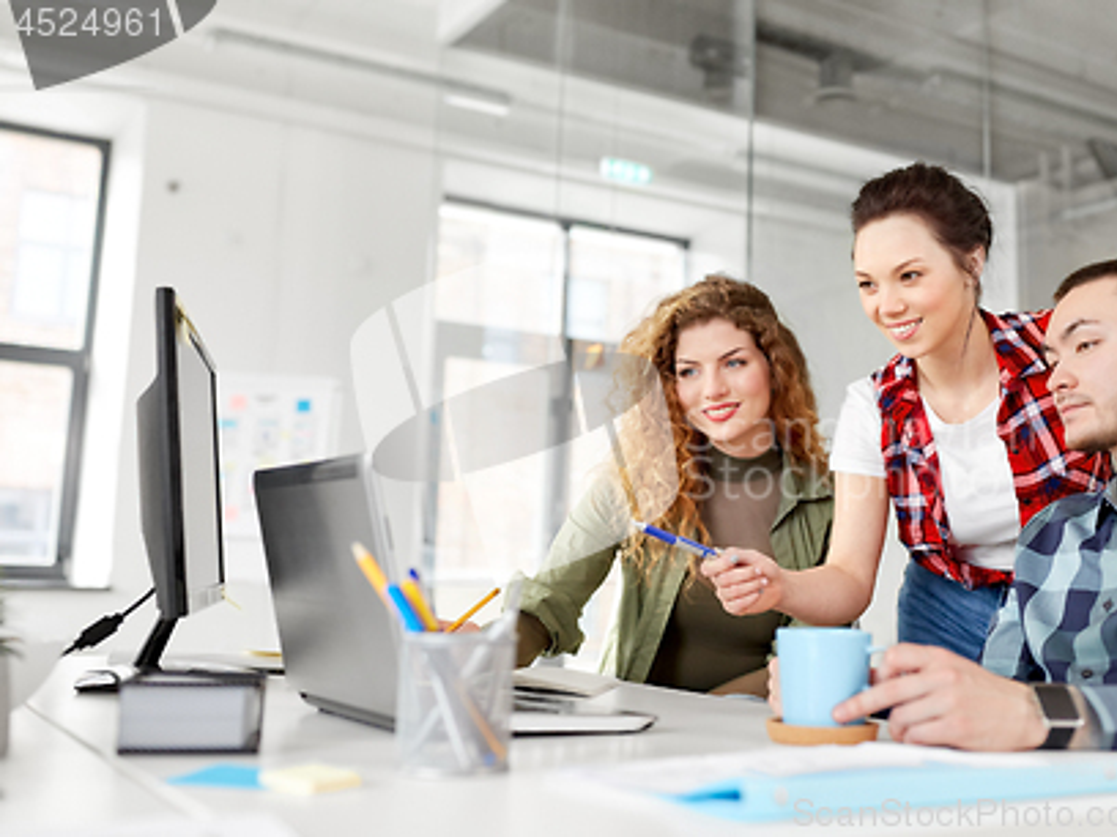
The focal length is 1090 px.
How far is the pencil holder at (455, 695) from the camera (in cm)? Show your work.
Edge pixels: (454, 634), (454, 774)
Physical span ≈ 8.9 cm
Span in pixels = 774 - 634 = 140 px
Depth = focal length * physical span / span in pixels = 1090 * 8.9 / 140 = 69.3 cm
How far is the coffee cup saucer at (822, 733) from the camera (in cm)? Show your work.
Edge pixels: (767, 731), (877, 734)
Physical span ≈ 8.5 cm
Span in pixels = sqrt((877 - 767)^2 + (734 - 731)^2) = 110 px
Depth = focal length * physical span / span in pixels = 1090 * 8.5 / 110 = 84.2 cm
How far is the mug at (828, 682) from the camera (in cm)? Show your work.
Edge pixels: (822, 627), (822, 726)
Physical span ≈ 7.7 cm
Span in pixels = 726 - 627 = 99 px
Depth = focal length * physical span / span in pixels = 1090 * 7.7 / 99 = 84.8 cm
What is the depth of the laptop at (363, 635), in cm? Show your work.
Edge pixels: (259, 469), (557, 734)
Physical span ≈ 33.6 cm
Span in pixels = sqrt((557 - 259)^2 + (734 - 469)^2) = 399 px
Depth = focal length * physical span / span in pixels = 1090 * 33.6 / 399 = 91.8 cm
